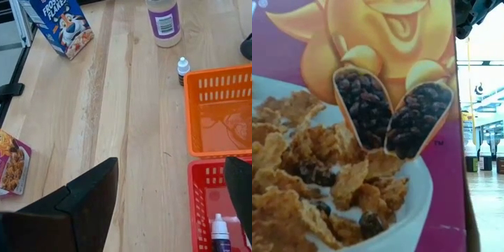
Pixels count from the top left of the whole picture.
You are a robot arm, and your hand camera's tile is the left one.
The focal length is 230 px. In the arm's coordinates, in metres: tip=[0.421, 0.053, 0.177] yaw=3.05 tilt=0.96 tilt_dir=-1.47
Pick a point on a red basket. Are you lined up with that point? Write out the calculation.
Red basket: at (204, 189)
Where the gripper would land if it went straight down: (193, 215)
Gap right in the image ≈ 0.010 m
Gap up in the image ≈ 0.039 m
Image right, in the arm's axes = (cos(yaw), sin(yaw)) = (cos(3.05), sin(3.05)) = (-0.996, 0.091)
Image up, in the arm's axes = (-sin(yaw), cos(yaw)) = (-0.091, -0.996)
Move = gap right · image right + gap up · image up = 0.010 · (-0.996, 0.091) + 0.039 · (-0.091, -0.996) = (-0.014, -0.038) m
Target = tip + move = (0.421, 0.053) + (-0.014, -0.038) = (0.407, 0.015) m
Length of the move = √((-0.014)² + (-0.038)²) = 0.040 m
Lined up (within 0.02 m)? 0.040 ≥ 0.02, so no
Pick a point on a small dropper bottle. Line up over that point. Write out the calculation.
Small dropper bottle: at (221, 231)
Where the gripper would land if it went straight down: (193, 215)
Gap right in the image ≈ 0.024 m
Gap up in the image ≈ -0.008 m
Image right, in the arm's axes = (cos(yaw), sin(yaw)) = (cos(3.05), sin(3.05)) = (-0.996, 0.091)
Image up, in the arm's axes = (-sin(yaw), cos(yaw)) = (-0.091, -0.996)
Move = gap right · image right + gap up · image up = 0.024 · (-0.996, 0.091) + (-0.008) · (-0.091, -0.996) = (-0.023, 0.010) m
Target = tip + move = (0.421, 0.053) + (-0.023, 0.010) = (0.398, 0.063) m
Length of the move = √((-0.023)² + 0.010²) = 0.025 m
Lined up to begin with (within 0.02 m)? 0.025 ≥ 0.02, so no
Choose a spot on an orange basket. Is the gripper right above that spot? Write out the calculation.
Orange basket: at (204, 111)
Where the gripper would land if it went straight down: (193, 215)
Gap right in the image ≈ 0.024 m
Gap up in the image ≈ 0.146 m
Image right, in the arm's axes = (cos(yaw), sin(yaw)) = (cos(3.05), sin(3.05)) = (-0.996, 0.091)
Image up, in the arm's axes = (-sin(yaw), cos(yaw)) = (-0.091, -0.996)
Move = gap right · image right + gap up · image up = 0.024 · (-0.996, 0.091) + 0.146 · (-0.091, -0.996) = (-0.037, -0.143) m
Target = tip + move = (0.421, 0.053) + (-0.037, -0.143) = (0.384, -0.090) m
Length of the move = √((-0.037)² + (-0.143)²) = 0.148 m
Lined up (within 0.02 m)? 0.148 ≥ 0.02, so no
